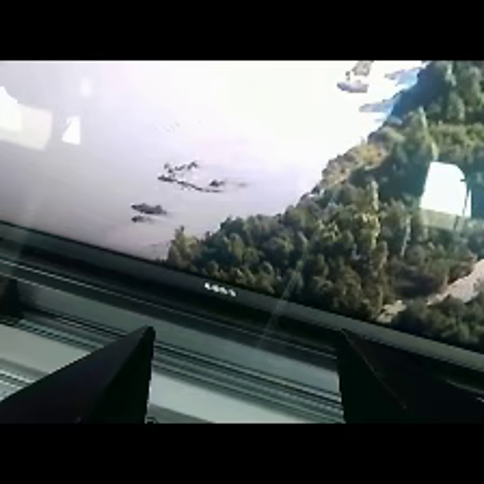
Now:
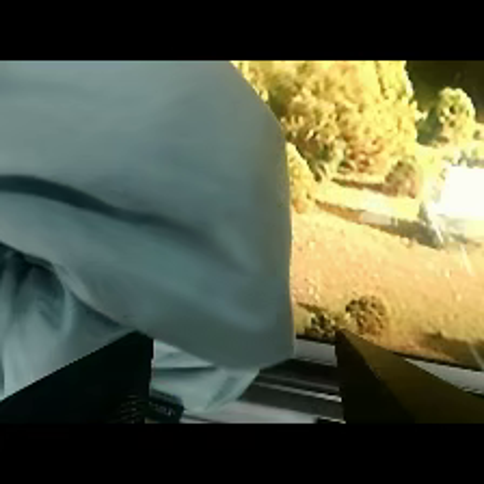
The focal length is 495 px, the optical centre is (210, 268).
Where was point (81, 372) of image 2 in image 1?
on the gripper
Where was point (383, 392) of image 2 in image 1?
on the gripper
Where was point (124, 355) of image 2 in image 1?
on the gripper
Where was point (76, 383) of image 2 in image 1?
on the gripper
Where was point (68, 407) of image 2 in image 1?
on the gripper
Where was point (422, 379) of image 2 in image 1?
on the gripper
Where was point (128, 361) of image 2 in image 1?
on the gripper
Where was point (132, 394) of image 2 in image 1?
on the gripper
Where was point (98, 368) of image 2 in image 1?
on the gripper
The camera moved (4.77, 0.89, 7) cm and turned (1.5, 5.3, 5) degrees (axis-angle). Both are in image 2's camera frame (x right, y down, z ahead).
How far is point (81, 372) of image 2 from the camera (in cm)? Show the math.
Match in image 1: it moves with the camera, so can't triangulate
Depth: about 12.5 cm
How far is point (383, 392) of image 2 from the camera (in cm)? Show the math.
Match in image 1: it moves with the camera, so can't triangulate
Depth: about 13.0 cm
